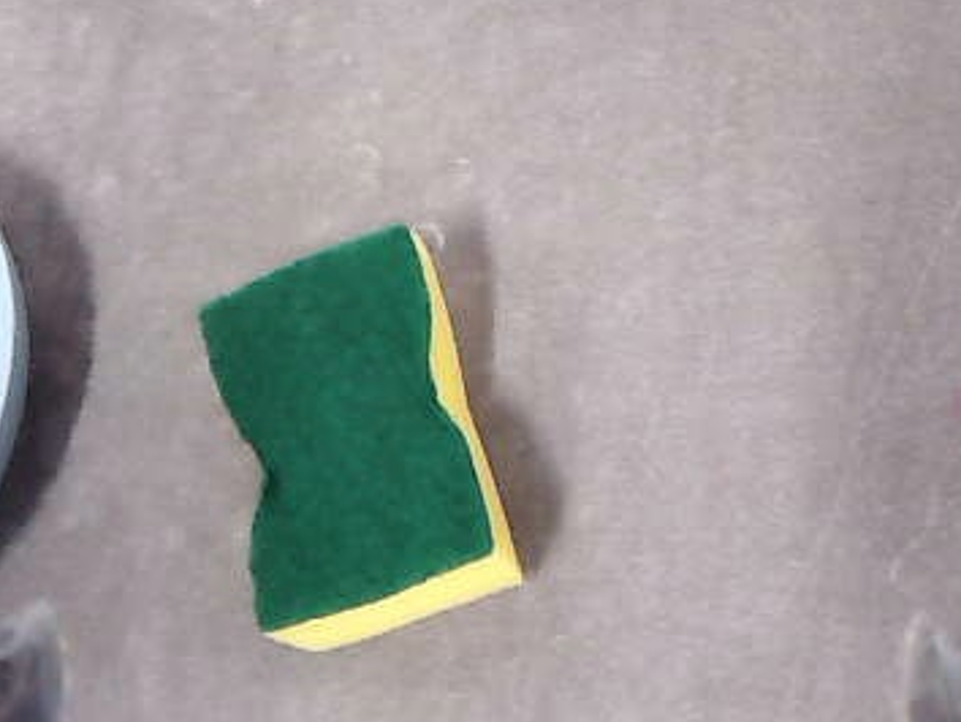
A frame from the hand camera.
Q1. In this image, is the yellow sponge near (367, 438) narrower than 3 cm? True or false?
A1. False

Q2. please estimate depth for the yellow sponge near (367, 438)
A2. It's 31.8 cm away.

Q3. Quick question, how long is the yellow sponge near (367, 438)?
A3. Around 10.4 cm, longest side.

